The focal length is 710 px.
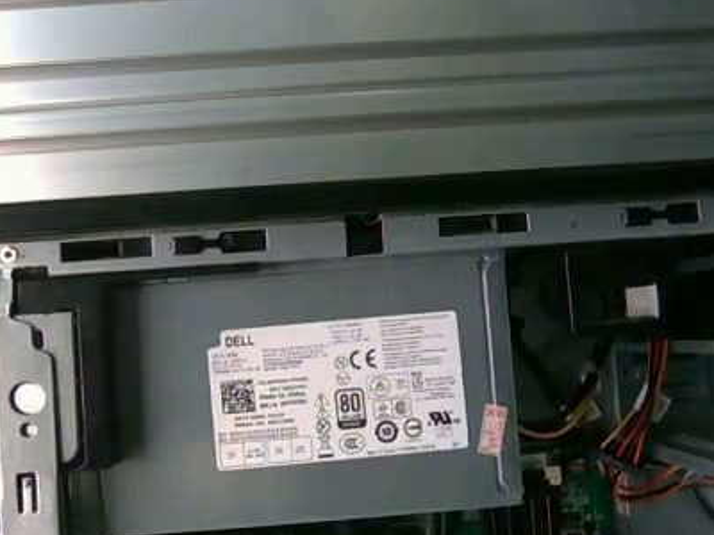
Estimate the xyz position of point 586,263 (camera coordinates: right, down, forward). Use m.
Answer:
(0.072, -0.001, 0.229)

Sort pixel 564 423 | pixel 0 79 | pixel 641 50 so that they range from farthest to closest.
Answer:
pixel 641 50 → pixel 0 79 → pixel 564 423

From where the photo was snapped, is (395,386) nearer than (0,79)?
Yes

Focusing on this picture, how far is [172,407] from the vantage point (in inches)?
8.20

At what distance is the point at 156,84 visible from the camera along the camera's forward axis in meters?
0.377

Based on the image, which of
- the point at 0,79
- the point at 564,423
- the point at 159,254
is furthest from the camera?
the point at 0,79

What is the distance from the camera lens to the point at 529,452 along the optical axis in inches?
13.80

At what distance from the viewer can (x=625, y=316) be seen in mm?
233

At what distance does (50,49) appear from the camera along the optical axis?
37.3 centimetres

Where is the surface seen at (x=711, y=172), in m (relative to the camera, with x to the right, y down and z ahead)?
(0.107, -0.029, 0.225)

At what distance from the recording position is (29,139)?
36.7 cm

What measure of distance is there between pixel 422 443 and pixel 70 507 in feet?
0.354

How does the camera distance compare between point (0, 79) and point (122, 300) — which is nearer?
point (122, 300)

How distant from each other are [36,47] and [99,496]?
10.64 inches

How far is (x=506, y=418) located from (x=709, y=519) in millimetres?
234

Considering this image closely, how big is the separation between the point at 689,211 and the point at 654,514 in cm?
21.8

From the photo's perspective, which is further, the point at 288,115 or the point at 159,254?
the point at 288,115

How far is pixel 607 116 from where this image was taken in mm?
403

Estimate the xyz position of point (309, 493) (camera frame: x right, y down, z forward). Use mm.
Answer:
(-14, 69, 211)

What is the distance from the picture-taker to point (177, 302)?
212mm

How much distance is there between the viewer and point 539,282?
0.379 m

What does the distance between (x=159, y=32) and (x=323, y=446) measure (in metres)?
0.265

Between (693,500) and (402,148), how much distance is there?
24.2 centimetres
